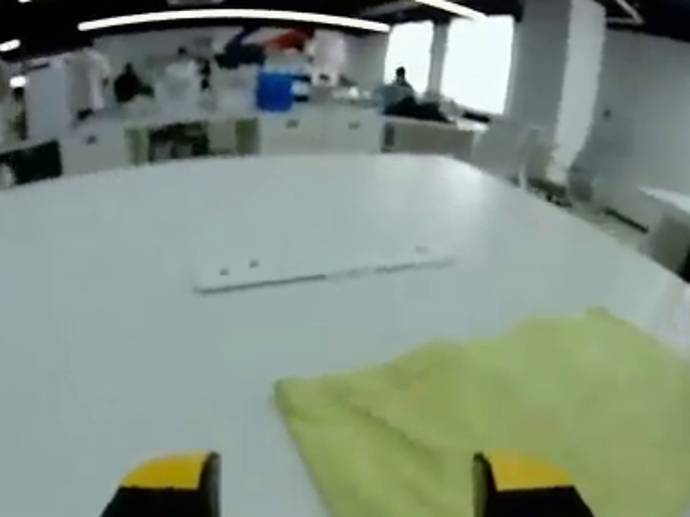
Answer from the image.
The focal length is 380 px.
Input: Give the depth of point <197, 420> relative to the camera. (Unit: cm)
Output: Approx. 20.6cm
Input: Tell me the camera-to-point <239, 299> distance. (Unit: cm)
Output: Approx. 33.1cm
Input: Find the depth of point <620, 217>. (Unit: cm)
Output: Approx. 389.6cm
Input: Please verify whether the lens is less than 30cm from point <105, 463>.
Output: Yes
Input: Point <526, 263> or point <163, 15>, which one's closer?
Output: Point <526, 263>
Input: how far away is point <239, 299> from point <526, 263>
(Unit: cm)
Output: Approx. 35.7cm
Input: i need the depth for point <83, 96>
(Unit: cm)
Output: Approx. 298.9cm
